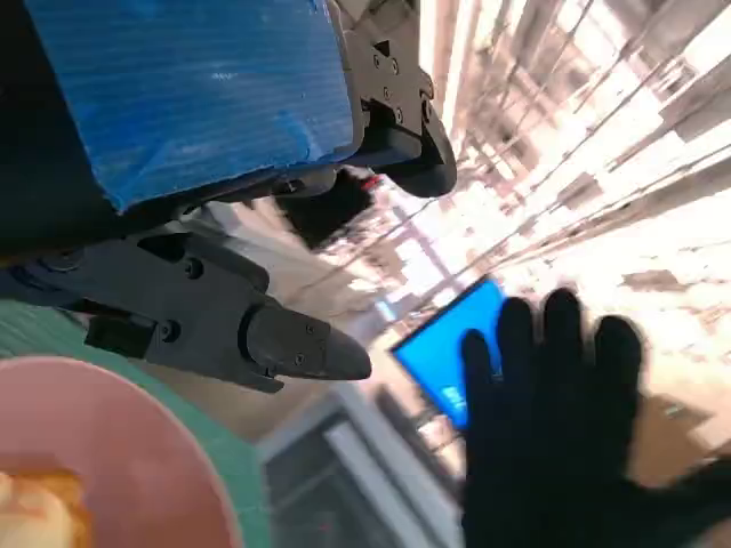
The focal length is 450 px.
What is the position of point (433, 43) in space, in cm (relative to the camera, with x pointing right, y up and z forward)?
(60.7, 203.7, 389.1)

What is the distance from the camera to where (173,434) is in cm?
32.3

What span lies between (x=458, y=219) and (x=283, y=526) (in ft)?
14.411

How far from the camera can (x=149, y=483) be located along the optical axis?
31.9 centimetres

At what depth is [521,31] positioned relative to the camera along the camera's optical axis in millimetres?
3539

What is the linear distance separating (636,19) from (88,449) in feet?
11.048

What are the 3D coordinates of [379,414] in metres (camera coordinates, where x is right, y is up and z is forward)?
(0.041, -0.361, 1.171)

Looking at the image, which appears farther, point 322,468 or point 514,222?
point 514,222

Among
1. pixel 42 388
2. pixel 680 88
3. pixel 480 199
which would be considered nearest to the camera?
pixel 42 388

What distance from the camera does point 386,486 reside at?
1.171 m

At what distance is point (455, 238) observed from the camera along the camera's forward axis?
206.66 inches

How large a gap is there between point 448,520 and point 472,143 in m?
4.796

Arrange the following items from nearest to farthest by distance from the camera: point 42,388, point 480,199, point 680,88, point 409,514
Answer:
point 42,388
point 409,514
point 680,88
point 480,199

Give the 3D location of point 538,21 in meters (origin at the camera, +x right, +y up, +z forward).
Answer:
(1.301, 1.908, 3.306)

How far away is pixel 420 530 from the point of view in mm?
1163

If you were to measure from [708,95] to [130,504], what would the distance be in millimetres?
3332

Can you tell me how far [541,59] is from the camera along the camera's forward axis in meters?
3.562

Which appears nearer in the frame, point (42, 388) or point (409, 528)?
point (42, 388)

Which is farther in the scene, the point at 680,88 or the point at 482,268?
the point at 482,268

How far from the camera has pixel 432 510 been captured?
1.161 meters

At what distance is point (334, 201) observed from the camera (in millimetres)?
1948

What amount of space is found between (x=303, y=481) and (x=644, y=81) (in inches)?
123.53
